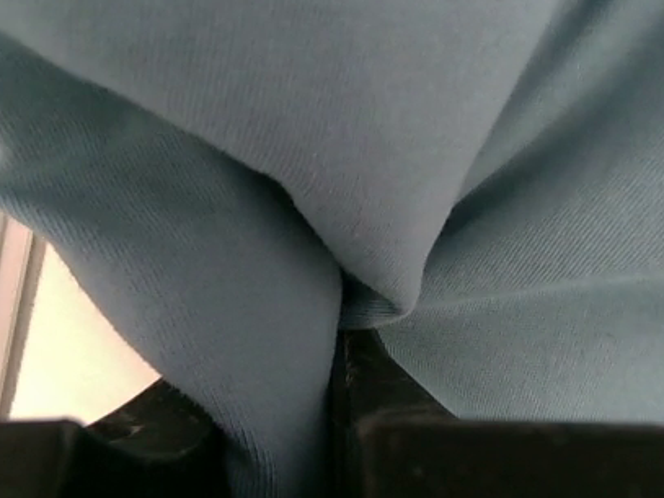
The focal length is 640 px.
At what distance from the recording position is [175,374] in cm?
9.4

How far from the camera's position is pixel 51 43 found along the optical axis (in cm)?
8.6

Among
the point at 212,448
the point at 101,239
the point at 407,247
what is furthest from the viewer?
the point at 407,247

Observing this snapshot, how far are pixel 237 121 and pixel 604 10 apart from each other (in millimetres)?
89

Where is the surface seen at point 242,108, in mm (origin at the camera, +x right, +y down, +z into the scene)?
(-14, -21, 97)

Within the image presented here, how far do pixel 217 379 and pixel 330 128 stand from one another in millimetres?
43

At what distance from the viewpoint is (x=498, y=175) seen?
146 mm

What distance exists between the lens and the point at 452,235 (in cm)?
14.5

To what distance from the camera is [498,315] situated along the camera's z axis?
0.487 ft

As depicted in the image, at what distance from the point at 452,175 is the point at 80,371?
0.468 feet

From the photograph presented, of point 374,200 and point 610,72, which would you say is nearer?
point 374,200

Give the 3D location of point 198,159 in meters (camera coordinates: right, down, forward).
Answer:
(-0.021, -0.014, 0.102)

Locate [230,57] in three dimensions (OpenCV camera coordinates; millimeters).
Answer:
(-15, -28, 94)

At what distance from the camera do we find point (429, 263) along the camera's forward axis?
0.144 metres

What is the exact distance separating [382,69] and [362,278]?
0.040 metres

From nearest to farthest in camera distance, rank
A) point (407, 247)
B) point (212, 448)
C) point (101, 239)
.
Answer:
1. point (212, 448)
2. point (101, 239)
3. point (407, 247)

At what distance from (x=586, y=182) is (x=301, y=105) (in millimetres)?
69

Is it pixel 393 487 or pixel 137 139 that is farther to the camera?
pixel 137 139

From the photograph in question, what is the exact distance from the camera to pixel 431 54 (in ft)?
0.368

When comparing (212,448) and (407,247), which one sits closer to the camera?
(212,448)

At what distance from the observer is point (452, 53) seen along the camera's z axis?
0.115m

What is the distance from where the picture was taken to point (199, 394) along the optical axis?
0.296ft

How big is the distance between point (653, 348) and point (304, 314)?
0.087 metres
